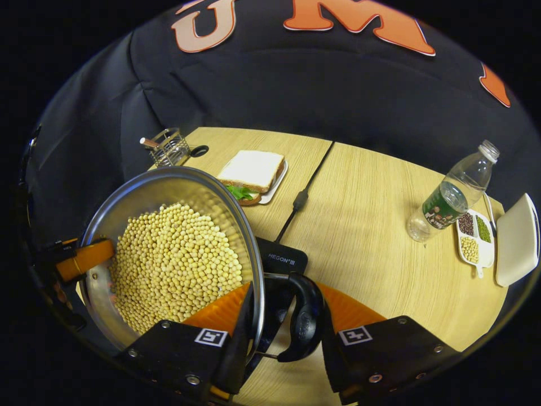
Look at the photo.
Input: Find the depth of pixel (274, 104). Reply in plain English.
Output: The distance between the lens and pixel (274, 104) is 17.6 inches.
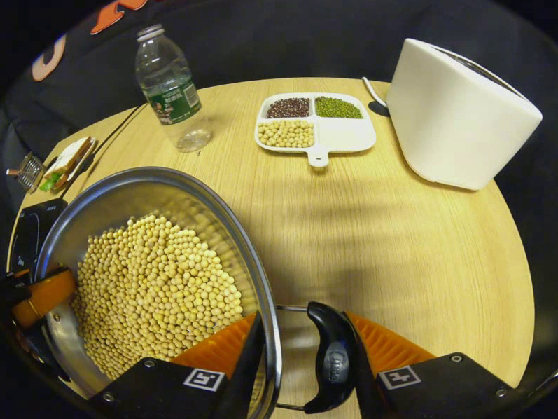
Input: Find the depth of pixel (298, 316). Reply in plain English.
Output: The distance between the lens and pixel (298, 316) is 6.7 inches.
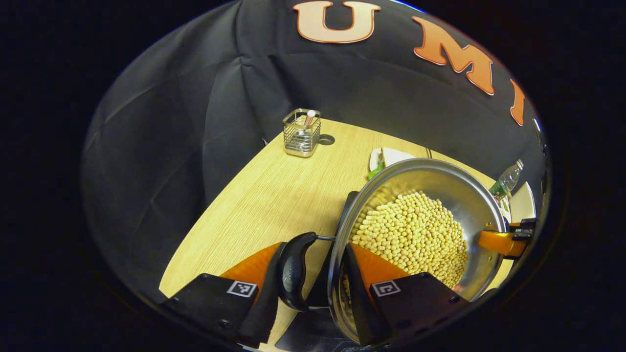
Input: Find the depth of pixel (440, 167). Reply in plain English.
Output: The distance between the lens and pixel (440, 167) is 6.3 inches.
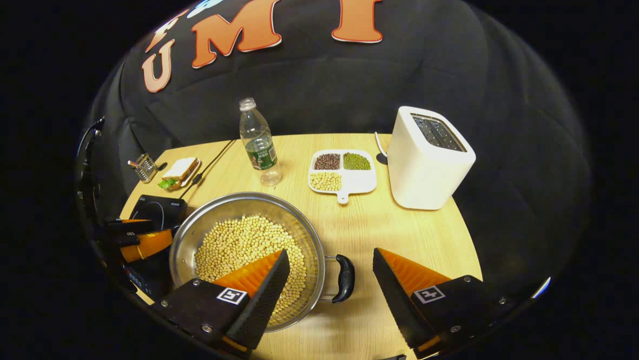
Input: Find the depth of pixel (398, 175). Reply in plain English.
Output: The distance between the lens and pixel (398, 175) is 12.3 inches.
